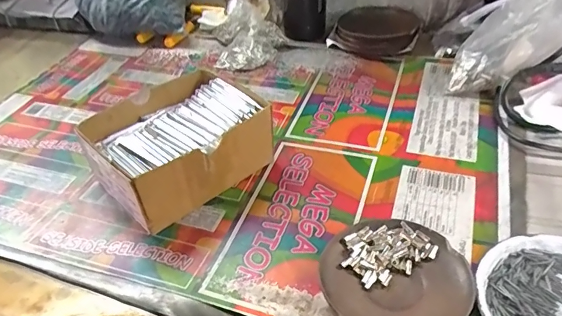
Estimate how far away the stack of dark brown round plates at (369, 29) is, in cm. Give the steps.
Opposite edges: (329, 34), (419, 33)
Actual span ≈ 13.3 cm
Span in pixels = √((419 - 329)² + (34 - 33)²) = 90 px
Focal length ≈ 440 px
Depth = focal length · actual span / span in pixels = 440 · 13.3 / 90 = 65.0 cm
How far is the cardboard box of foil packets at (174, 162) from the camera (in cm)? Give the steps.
Opposite edges: (105, 190), (261, 98)
Actual span ≈ 18.4 cm
Span in pixels = √((261 - 105)² + (190 - 98)²) = 181 px
Depth = focal length · actual span / span in pixels = 440 · 18.4 / 181 = 44.7 cm
